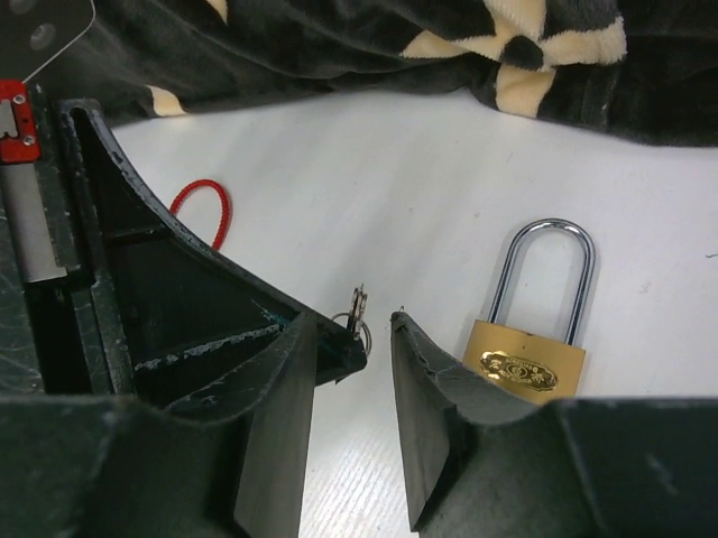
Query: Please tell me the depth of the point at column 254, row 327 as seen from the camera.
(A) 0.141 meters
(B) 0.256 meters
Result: (A)
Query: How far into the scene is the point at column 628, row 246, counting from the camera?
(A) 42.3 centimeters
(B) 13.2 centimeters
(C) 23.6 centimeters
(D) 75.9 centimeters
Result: (C)
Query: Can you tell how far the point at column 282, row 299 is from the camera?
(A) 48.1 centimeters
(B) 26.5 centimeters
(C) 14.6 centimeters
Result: (C)
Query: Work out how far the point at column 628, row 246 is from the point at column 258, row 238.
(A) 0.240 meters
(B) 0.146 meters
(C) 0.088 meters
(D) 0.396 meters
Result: (A)
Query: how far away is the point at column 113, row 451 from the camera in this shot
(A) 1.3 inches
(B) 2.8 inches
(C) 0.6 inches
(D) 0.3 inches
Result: (A)
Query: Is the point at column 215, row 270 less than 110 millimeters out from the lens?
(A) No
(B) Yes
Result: (A)
